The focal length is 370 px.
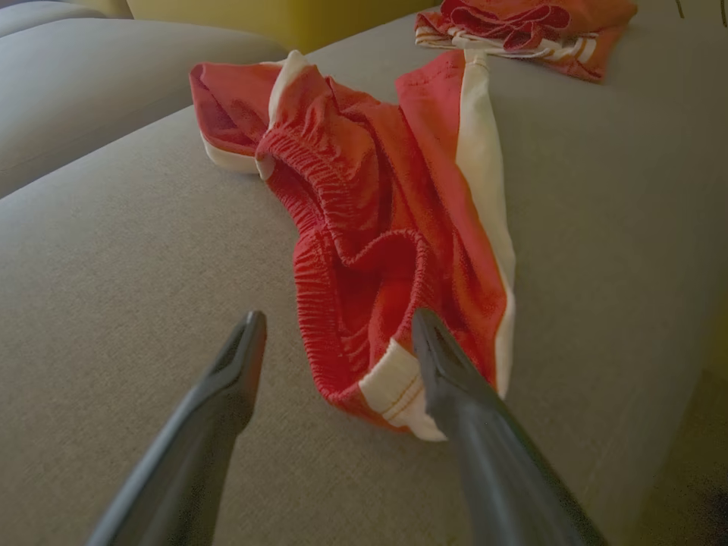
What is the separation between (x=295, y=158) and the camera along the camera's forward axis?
17.9cm

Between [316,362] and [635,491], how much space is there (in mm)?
128

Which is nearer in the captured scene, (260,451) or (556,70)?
(260,451)

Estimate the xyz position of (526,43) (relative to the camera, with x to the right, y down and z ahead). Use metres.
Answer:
(0.149, -0.210, 0.343)

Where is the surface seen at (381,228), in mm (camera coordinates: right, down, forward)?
(8, -21, 179)

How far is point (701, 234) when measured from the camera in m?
0.224

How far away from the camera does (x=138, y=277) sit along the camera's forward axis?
0.194 m

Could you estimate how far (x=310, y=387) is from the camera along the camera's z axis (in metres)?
0.154

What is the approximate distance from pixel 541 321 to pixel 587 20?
344mm

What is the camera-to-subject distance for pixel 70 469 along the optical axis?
0.133m

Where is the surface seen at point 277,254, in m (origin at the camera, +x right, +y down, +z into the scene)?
(-0.047, -0.010, 0.200)

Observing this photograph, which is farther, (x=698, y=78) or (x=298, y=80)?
(x=698, y=78)

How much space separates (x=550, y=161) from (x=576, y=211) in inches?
1.92

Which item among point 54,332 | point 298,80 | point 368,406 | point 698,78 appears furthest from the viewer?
point 698,78

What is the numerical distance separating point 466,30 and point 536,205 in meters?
0.255

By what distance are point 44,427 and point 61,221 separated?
0.157m

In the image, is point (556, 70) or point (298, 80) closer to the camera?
point (298, 80)

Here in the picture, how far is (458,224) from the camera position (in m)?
0.167

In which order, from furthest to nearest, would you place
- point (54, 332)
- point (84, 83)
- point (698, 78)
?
point (84, 83) → point (698, 78) → point (54, 332)

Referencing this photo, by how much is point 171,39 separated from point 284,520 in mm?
830

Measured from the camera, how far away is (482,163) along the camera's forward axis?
196 millimetres

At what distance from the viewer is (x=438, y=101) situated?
246 millimetres

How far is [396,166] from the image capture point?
0.637ft
